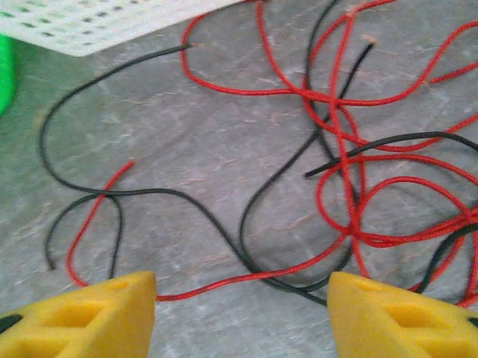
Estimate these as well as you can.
Query: How much left-right adjustment before the fingers are lined up with the white basket seen at <80, 27>?
Result: Close to 10.5 cm left.
Query: Looking at the image, is the green basket seen at <5, 98> situated on the gripper's left or right?
Result: The answer is left.
Query: From where this photo was taken, how far away is the white basket seen at <80, 27>?
Result: It's roughly 18.7 cm from the lens.
Query: Looking down the gripper's axis, how far ahead of the tips is the green basket seen at <5, 98>?
Result: The green basket seen at <5, 98>: 17.5 cm.
Query: State the up/down offset of the white basket seen at <80, 27> from the gripper's pointing line in the gripper's frame.
Result: Move 7.7 cm up.
